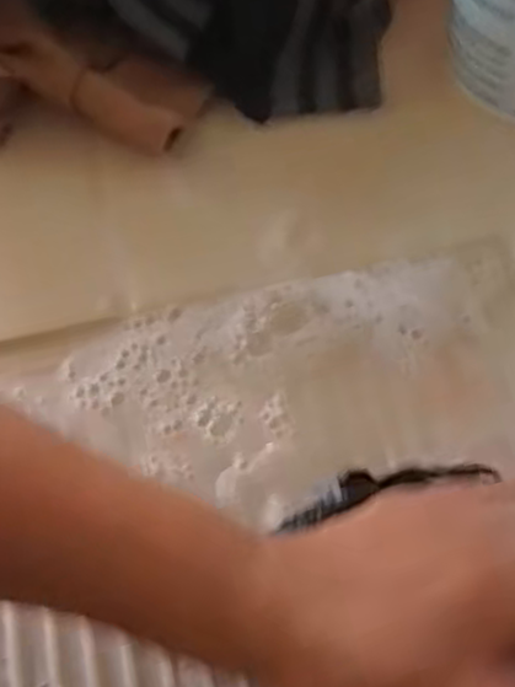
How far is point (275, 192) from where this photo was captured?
490 mm

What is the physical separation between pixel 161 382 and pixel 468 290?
157mm

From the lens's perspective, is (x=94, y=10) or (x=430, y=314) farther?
(x=94, y=10)

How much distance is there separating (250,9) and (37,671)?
34.3cm

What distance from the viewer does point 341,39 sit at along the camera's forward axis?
20.23 inches

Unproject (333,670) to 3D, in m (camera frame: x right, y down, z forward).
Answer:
(0.025, 0.103, 0.301)

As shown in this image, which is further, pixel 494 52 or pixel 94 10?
pixel 94 10

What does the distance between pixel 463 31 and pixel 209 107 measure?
0.460ft

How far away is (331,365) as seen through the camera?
0.445 metres

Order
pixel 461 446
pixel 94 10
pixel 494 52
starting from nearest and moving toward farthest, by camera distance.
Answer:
pixel 461 446
pixel 494 52
pixel 94 10

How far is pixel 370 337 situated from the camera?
17.68 inches

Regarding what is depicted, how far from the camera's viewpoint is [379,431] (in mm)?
424

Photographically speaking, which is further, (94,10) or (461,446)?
(94,10)

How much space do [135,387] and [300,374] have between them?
7.6cm

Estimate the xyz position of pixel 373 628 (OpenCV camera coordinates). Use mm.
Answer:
(38, 91, 302)

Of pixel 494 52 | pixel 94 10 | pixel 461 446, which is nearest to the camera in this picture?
pixel 461 446

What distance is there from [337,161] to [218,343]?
12.1cm

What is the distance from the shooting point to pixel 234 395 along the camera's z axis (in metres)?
0.441

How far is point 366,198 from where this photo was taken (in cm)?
48.6

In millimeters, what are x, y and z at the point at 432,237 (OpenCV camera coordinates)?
(90, -54, 474)

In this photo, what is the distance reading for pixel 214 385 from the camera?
17.51 inches

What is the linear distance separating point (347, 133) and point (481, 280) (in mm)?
111

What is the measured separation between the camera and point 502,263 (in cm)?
47.0
